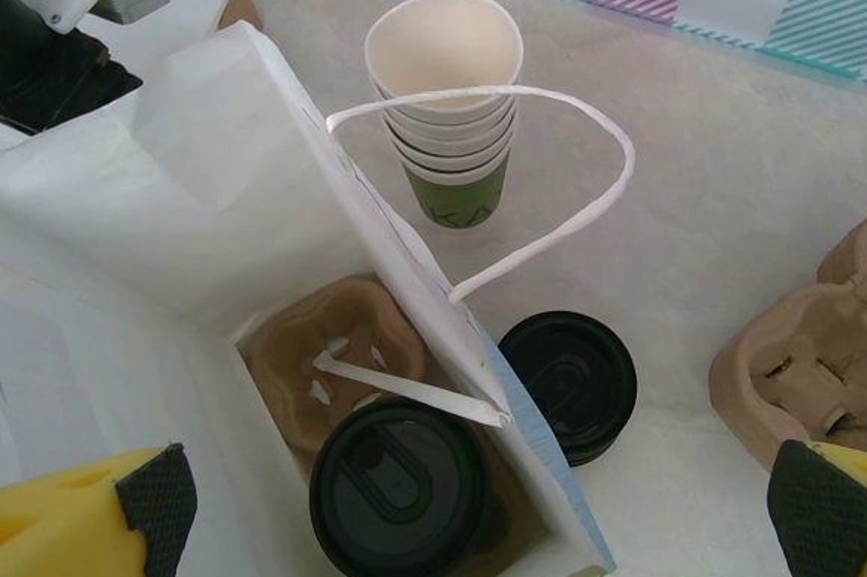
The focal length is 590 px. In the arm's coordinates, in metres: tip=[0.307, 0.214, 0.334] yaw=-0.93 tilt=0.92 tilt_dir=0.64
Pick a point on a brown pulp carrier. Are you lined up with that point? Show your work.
Brown pulp carrier: pixel (322, 343)
Spot straight below the gripper: (481, 523)
Error right in the image ~ -0.113 m
Error up in the image ~ 0.123 m
Image right, in the arm's axes = (cos(yaw), sin(yaw)) = (cos(-0.93), sin(-0.93)) = (0.598, -0.802)
Image up, in the arm's axes = (-sin(yaw), cos(yaw)) = (0.802, 0.598)
Move = error right * image right + error up * image up = -0.113 * (0.598, -0.802) + 0.123 * (0.802, 0.598) = (0.031, 0.164) m
New position = tip + move = (0.307, 0.214) + (0.031, 0.164) = (0.338, 0.378) m
Distance to move = sqrt(0.031**2 + 0.164**2) = 0.167 m
Lined up (within 0.02 m)? 0.167 >= 0.02, so no
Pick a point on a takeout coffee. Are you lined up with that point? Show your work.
Takeout coffee: pixel (396, 495)
Spot straight below the gripper: (481, 523)
Error right in the image ~ -0.040 m
Error up in the image ~ 0.012 m
Image right, in the arm's axes = (cos(yaw), sin(yaw)) = (cos(-0.93), sin(-0.93)) = (0.598, -0.802)
Image up, in the arm's axes = (-sin(yaw), cos(yaw)) = (0.802, 0.598)
Move = error right * image right + error up * image up = -0.040 * (0.598, -0.802) + 0.012 * (0.802, 0.598) = (-0.014, 0.039) m
New position = tip + move = (0.307, 0.214) + (-0.014, 0.039) = (0.293, 0.253) m
Distance to move = sqrt((-0.014)**2 + 0.039**2) = 0.041 m
Lined up (within 0.02 m)? 0.041 >= 0.02, so no
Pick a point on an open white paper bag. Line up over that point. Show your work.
Open white paper bag: pixel (195, 216)
Spot straight below the gripper: (481, 523)
Error right in the image ~ -0.128 m
Error up in the image ~ 0.124 m
Image right, in the arm's axes = (cos(yaw), sin(yaw)) = (cos(-0.93), sin(-0.93)) = (0.598, -0.802)
Image up, in the arm's axes = (-sin(yaw), cos(yaw)) = (0.802, 0.598)
Move = error right * image right + error up * image up = -0.128 * (0.598, -0.802) + 0.124 * (0.802, 0.598) = (0.023, 0.177) m
New position = tip + move = (0.307, 0.214) + (0.023, 0.177) = (0.330, 0.391) m
Distance to move = sqrt(0.023**2 + 0.177**2) = 0.178 m
Lined up to begin with (within 0.02 m)? 0.178 >= 0.02, so no
